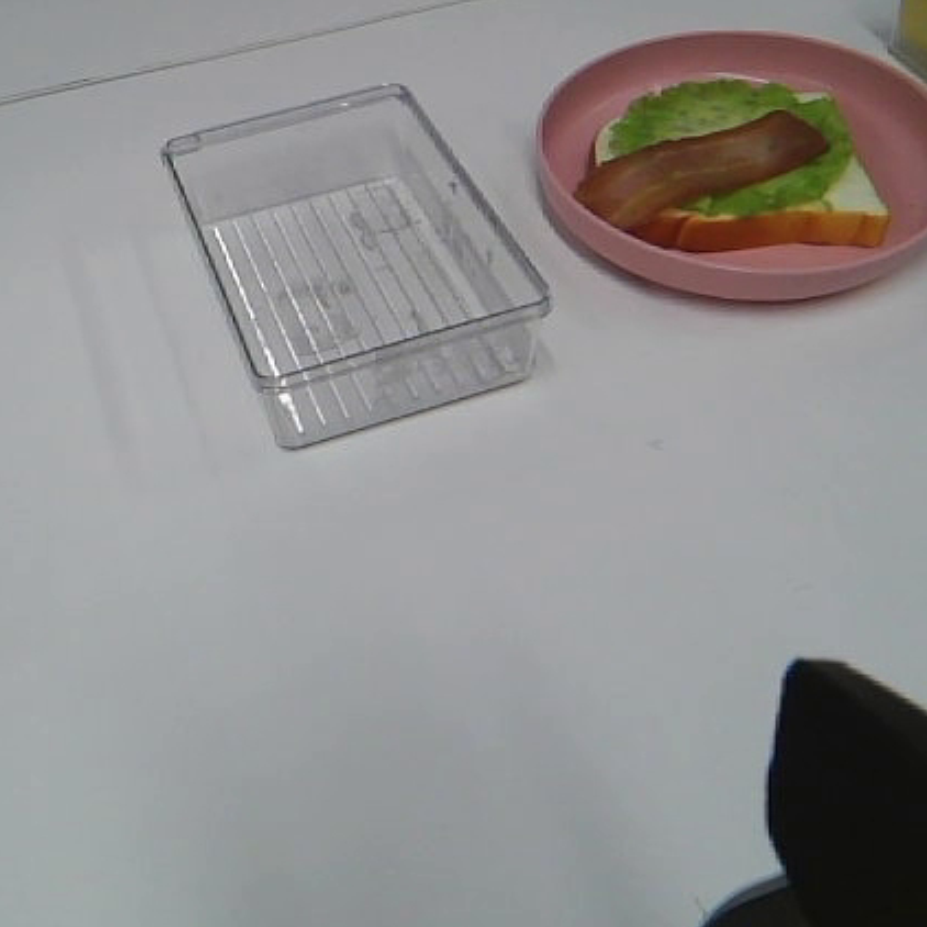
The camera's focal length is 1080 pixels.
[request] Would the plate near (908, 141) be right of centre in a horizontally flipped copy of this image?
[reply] No.
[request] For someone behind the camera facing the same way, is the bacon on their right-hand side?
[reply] Yes.
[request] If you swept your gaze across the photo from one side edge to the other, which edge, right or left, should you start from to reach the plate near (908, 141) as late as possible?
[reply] Left.
